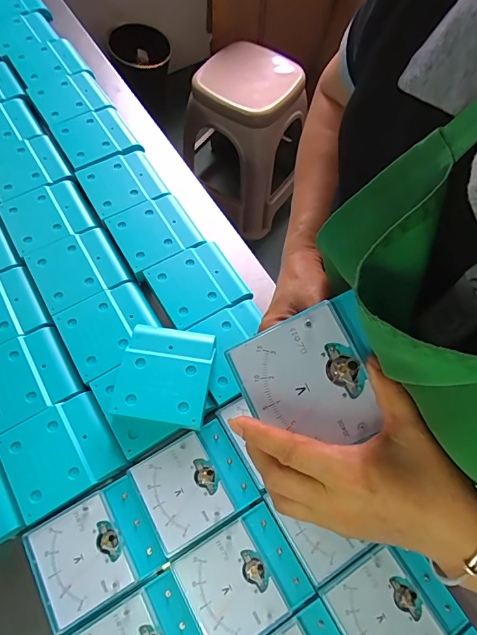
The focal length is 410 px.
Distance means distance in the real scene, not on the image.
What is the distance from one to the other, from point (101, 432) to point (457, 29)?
0.453m

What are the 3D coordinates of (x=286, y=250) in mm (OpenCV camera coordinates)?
(45, -61, 374)

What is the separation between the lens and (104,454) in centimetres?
44.5

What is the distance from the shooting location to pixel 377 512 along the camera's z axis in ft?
0.744

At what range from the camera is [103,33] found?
1.464m

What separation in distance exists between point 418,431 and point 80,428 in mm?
360

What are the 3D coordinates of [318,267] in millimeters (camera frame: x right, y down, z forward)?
(71, -44, 361)

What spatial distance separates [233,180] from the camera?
5.529ft

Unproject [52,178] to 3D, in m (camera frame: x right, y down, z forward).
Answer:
(-0.273, -0.204, 0.597)

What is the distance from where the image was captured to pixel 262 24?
133.3 centimetres

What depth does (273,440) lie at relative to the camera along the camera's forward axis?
24.7cm

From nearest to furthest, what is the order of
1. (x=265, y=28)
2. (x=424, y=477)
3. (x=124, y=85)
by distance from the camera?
(x=424, y=477) < (x=124, y=85) < (x=265, y=28)

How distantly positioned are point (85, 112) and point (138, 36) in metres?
1.210

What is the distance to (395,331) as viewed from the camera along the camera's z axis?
0.178 m

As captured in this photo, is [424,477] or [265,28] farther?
[265,28]

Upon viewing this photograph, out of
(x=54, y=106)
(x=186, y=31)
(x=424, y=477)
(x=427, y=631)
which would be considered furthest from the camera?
(x=186, y=31)

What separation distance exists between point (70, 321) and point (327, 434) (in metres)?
0.360

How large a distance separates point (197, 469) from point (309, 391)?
8.68 inches

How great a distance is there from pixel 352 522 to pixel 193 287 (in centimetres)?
35.7

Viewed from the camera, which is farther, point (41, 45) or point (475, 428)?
point (41, 45)

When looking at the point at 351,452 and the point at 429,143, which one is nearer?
the point at 429,143

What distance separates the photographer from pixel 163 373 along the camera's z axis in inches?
17.93

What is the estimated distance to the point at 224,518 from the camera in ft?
1.399
